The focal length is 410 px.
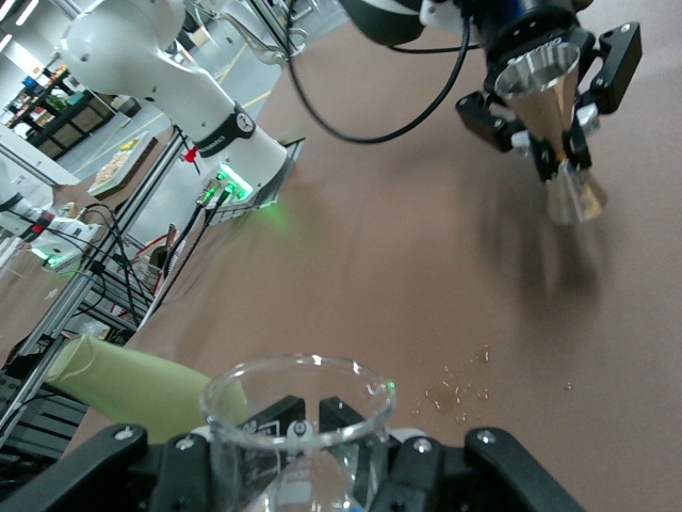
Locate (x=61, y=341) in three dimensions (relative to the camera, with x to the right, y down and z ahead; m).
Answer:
(-0.864, 0.257, 1.249)

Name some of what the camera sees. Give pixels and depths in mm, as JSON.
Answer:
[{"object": "jigger", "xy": [544, 80], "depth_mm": 281}]

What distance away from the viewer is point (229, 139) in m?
0.783

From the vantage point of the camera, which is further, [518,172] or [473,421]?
[518,172]

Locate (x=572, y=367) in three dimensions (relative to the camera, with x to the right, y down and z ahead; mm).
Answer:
(187, 89, 334)

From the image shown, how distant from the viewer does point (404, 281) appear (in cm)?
49.2

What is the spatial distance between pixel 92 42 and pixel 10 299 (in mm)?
1386

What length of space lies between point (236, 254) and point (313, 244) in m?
0.193

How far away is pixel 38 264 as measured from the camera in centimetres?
159.9

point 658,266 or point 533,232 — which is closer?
point 658,266

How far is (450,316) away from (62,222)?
1.410m

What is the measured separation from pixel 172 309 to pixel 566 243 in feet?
2.163

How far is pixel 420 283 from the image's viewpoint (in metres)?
0.476

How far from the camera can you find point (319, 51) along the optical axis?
4.007 feet

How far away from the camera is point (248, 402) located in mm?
136

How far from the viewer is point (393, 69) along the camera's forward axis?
33.75 inches

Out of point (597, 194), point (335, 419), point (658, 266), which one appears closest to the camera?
point (335, 419)

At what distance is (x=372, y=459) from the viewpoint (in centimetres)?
10.2
